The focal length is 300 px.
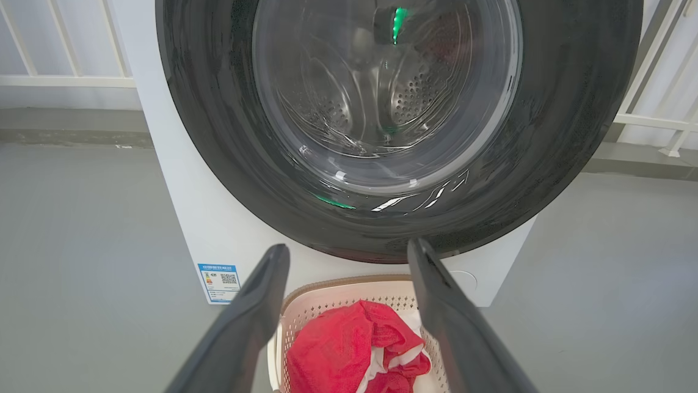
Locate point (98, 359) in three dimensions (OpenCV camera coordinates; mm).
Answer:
(-395, 256, 467)

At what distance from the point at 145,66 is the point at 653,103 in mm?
1631

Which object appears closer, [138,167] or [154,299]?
[154,299]

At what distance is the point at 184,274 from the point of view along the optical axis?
620 millimetres

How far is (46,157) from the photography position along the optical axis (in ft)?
3.171

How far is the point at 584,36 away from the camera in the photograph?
0.268 m

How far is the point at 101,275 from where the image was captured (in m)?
0.602

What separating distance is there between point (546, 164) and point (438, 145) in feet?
0.433

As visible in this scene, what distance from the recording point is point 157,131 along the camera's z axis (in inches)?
14.42

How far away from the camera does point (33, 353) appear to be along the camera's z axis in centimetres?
46.1

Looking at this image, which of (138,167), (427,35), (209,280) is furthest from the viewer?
(138,167)

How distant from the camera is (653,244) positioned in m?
0.820

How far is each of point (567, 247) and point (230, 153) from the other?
33.92 inches

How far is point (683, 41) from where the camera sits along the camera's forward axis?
3.133 feet

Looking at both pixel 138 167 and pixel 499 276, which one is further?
pixel 138 167

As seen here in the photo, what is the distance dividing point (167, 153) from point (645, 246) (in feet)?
3.868

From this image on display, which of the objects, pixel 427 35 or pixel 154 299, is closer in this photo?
pixel 427 35

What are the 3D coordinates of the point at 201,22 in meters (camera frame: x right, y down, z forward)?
(-0.145, -0.171, 0.293)

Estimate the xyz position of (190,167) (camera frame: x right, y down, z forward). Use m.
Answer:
(-0.207, -0.037, 0.396)

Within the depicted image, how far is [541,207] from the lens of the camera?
1.153ft

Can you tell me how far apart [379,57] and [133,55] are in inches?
10.72

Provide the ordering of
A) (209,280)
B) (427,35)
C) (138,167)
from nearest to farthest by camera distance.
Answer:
(427,35)
(209,280)
(138,167)

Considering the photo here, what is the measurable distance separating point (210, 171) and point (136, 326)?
339 millimetres
